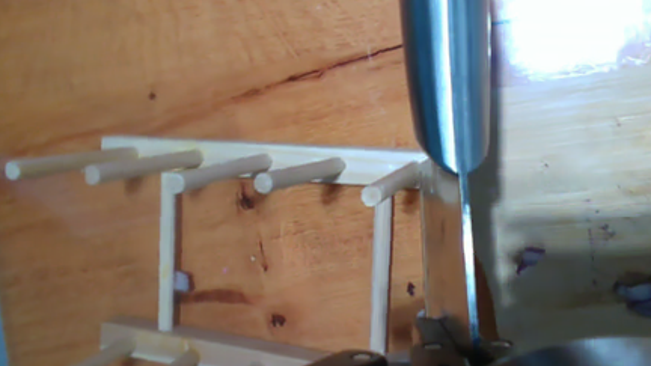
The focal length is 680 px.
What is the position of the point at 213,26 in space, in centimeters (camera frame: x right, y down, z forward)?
(-6.6, -9.2, 40.0)

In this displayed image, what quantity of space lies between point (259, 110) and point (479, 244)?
14.7 centimetres

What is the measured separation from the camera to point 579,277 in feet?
1.090

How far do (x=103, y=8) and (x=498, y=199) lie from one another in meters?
0.264

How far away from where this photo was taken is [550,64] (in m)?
0.344

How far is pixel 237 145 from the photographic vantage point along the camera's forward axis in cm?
39.4

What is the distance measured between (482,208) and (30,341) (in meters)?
0.318

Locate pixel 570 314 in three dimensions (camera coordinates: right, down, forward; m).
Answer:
(0.120, 0.064, 0.335)

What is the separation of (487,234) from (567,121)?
0.067m

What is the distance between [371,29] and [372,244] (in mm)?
119

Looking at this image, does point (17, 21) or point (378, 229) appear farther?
point (17, 21)

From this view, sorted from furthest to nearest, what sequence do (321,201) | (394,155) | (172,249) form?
1. (172,249)
2. (321,201)
3. (394,155)

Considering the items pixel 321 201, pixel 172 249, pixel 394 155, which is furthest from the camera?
pixel 172 249

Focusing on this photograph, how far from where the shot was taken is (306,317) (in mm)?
400

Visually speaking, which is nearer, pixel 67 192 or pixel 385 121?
pixel 385 121

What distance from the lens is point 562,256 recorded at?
13.14 inches

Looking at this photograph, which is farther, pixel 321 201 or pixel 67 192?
pixel 67 192

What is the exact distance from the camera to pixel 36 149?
448 millimetres

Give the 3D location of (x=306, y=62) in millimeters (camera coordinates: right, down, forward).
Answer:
(-11, -68, 385)

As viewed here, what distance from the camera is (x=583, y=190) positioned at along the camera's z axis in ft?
1.076

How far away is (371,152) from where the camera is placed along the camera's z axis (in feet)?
1.186

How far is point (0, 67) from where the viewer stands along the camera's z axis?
45.0 cm

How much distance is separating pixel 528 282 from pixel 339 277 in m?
0.106
